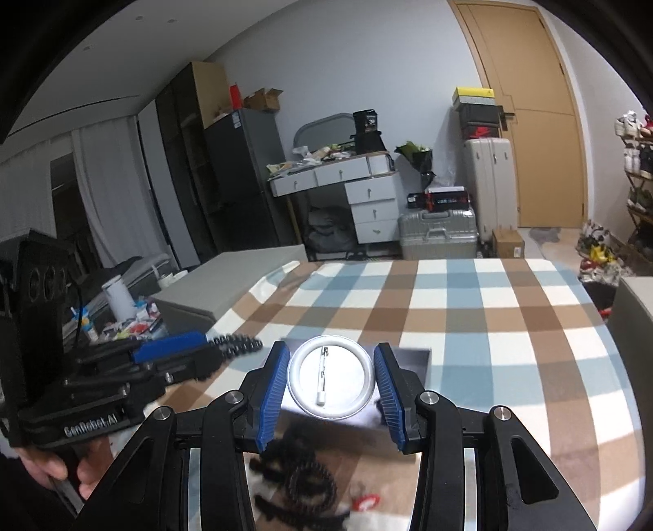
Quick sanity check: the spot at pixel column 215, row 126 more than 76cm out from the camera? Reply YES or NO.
YES
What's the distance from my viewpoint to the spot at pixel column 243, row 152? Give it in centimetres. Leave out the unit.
175
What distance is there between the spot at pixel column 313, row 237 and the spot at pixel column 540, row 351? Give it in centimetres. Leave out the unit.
190
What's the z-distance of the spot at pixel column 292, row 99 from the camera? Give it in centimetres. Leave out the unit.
183
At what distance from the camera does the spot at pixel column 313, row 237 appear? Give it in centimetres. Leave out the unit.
203
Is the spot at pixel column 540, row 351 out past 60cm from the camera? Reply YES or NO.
NO
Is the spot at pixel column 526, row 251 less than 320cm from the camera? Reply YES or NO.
YES
